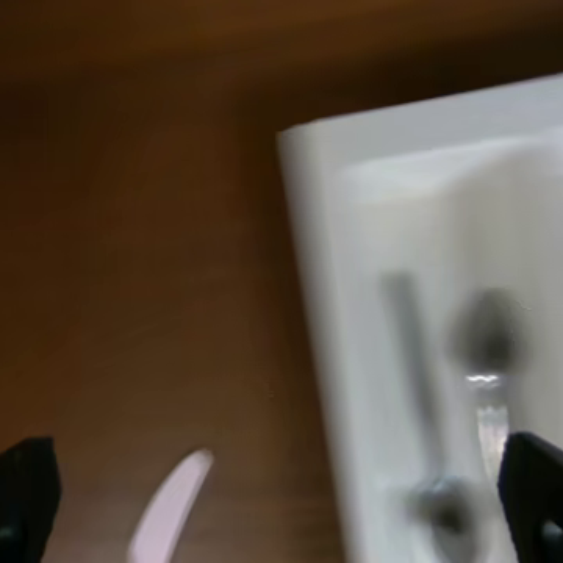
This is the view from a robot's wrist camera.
in the cam frame, jaws up or down toward the white plastic utensil
Down.
Do we move right or left to line up with the white plastic utensil?
Left.
Distance the end effector must still advance to come level with the white plastic utensil?
120 millimetres.
